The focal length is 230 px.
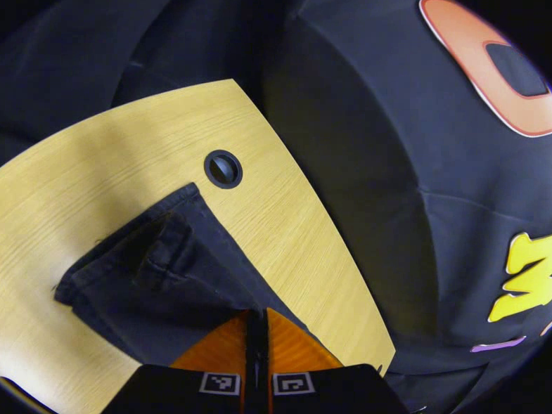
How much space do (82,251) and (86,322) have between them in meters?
0.075

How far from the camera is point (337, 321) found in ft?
1.218

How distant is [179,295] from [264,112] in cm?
34.3

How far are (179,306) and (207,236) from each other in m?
0.090

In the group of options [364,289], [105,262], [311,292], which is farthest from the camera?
[364,289]

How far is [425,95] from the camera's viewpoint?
8.65 inches

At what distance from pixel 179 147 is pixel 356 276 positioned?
448 mm

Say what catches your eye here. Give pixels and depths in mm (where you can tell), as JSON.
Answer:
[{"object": "wooden table", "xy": [25, 196]}, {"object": "dark jeans", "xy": [144, 273], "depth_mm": 173}]

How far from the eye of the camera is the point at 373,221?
1.272ft

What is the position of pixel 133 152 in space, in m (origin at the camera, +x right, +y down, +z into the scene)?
(-0.152, -0.071, 0.203)

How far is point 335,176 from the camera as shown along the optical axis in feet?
1.231

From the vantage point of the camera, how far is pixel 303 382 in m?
0.056

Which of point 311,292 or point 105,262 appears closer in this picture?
point 105,262

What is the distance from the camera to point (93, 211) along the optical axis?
0.523ft

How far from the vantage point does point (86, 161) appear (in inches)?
6.37

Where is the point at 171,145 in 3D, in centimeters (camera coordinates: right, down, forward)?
(-12.2, -8.5, 23.8)

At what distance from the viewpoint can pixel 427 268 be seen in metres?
0.372

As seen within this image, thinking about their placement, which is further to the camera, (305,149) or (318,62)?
(305,149)
